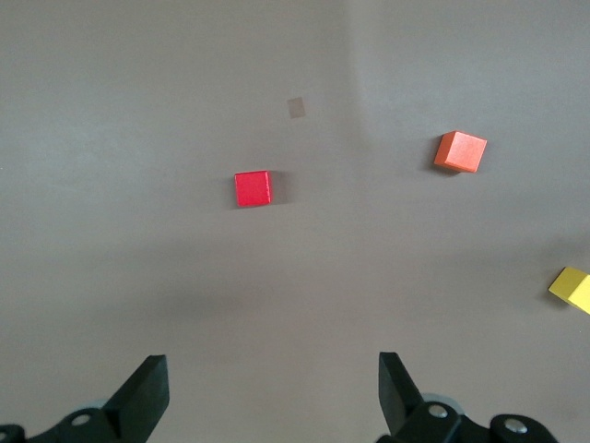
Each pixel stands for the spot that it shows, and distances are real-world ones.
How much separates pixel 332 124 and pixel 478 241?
0.31m

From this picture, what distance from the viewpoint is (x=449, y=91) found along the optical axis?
0.55m

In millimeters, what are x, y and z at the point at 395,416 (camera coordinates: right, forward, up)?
(35, 128, -69)

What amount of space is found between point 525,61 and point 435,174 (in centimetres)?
21.4

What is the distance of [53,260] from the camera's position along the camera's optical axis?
1.968 ft

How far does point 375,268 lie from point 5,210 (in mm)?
623

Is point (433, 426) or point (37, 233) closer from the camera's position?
point (433, 426)

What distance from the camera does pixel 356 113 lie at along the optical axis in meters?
0.56

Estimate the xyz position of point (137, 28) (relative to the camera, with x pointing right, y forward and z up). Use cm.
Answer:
(-24.5, 54.2, 30.2)

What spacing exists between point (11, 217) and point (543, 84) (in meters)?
0.88

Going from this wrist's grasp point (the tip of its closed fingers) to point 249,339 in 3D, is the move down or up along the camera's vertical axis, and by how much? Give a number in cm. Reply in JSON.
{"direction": "down", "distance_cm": 13.4}

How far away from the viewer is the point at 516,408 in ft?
2.06

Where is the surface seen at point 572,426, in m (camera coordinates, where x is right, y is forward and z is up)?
(0.488, 0.631, -0.357)

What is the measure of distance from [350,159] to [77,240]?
471mm

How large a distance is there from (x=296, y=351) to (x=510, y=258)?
39.1 cm

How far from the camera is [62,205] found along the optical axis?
1.920ft

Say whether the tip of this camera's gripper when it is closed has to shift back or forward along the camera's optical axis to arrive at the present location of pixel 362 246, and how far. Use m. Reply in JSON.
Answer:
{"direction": "forward", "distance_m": 0.424}

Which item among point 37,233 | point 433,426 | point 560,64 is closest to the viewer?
point 433,426

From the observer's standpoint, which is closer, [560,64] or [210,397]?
[560,64]

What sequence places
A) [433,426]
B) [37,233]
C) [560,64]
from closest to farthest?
[433,426] → [560,64] → [37,233]

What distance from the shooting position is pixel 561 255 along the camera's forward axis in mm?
586

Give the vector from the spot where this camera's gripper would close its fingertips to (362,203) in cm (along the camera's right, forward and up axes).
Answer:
(11.5, 41.3, 9.8)

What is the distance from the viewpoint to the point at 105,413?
4.40 inches

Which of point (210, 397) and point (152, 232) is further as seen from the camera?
point (210, 397)

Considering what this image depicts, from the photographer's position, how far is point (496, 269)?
591mm

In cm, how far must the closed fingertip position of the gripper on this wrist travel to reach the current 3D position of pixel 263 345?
47.8

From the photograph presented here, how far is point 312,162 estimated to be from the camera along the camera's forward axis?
0.57 metres
